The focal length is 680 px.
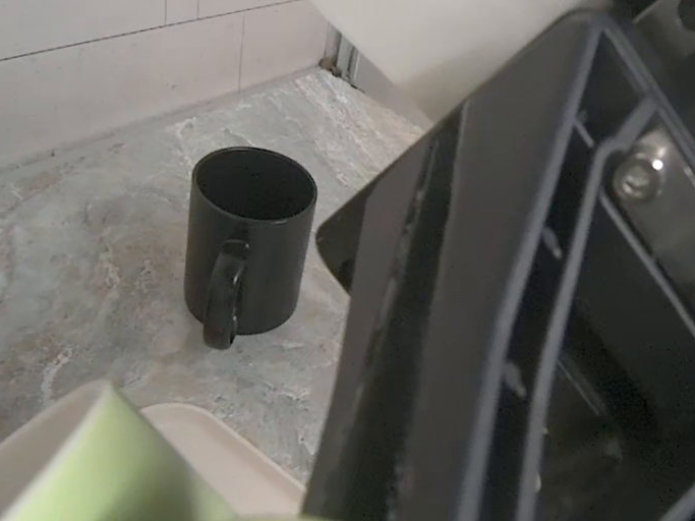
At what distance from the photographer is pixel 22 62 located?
60.2cm

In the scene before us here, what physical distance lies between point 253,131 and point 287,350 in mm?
274

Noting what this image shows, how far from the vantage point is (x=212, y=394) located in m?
0.48

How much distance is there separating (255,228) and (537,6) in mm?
358

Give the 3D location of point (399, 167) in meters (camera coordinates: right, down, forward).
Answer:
(0.009, -0.014, 0.115)

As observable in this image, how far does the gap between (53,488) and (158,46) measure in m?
0.66

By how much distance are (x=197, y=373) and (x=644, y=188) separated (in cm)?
43.3

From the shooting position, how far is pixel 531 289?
69mm

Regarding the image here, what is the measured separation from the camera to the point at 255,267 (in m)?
0.47

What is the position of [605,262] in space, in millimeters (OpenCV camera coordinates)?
(35, 0, 87)

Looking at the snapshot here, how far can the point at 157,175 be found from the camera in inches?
25.07

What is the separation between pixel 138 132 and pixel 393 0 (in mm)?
600

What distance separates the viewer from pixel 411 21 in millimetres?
114

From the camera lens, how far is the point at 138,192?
61.6 centimetres

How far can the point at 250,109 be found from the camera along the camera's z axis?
0.74 meters

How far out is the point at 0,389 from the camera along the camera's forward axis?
0.46m

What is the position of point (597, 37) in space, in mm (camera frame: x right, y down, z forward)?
(32, -27, 82)
